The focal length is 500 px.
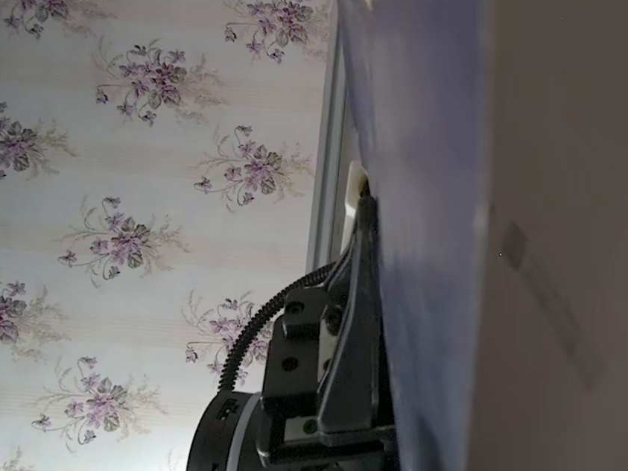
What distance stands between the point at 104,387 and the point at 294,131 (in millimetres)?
439

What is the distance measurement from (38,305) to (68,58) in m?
0.348

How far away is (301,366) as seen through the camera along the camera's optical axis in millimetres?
236

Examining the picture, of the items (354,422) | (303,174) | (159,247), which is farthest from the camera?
(159,247)

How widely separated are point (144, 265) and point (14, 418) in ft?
0.856

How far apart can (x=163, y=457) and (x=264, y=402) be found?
67.3cm

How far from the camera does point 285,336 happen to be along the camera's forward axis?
0.246 metres

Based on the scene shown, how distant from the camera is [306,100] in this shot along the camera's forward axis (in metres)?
0.809

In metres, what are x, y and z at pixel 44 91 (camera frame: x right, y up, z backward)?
(-0.380, 0.209, -0.922)

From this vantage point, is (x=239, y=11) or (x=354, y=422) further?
(x=239, y=11)

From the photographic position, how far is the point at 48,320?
35.44 inches

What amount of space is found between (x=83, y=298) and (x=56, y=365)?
94 mm

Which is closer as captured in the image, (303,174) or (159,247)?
(303,174)

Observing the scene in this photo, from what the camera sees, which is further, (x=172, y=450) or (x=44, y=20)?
(x=44, y=20)

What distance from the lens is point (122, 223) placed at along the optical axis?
34.63 inches

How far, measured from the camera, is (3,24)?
94.4cm

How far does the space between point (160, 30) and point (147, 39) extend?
2.3 cm

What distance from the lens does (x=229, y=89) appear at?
844 millimetres

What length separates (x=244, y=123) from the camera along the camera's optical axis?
0.835 metres

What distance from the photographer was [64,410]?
88.5 centimetres

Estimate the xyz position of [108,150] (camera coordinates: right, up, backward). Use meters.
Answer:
(-0.286, 0.123, -0.891)

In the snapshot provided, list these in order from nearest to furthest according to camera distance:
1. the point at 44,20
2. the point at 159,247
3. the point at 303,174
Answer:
the point at 303,174 < the point at 159,247 < the point at 44,20

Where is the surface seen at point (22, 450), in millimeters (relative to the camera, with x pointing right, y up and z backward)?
(-380, -280, -897)
